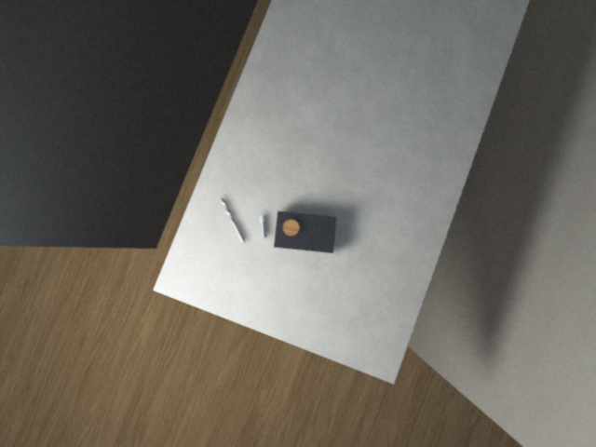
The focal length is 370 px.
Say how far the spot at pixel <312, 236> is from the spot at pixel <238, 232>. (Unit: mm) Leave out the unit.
147

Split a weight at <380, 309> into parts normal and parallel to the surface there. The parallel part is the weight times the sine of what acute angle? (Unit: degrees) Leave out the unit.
0

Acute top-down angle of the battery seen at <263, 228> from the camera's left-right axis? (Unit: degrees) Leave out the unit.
85

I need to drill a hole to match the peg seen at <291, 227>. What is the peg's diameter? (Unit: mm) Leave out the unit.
31

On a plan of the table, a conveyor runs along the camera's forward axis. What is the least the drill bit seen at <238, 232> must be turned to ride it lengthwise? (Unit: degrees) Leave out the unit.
26

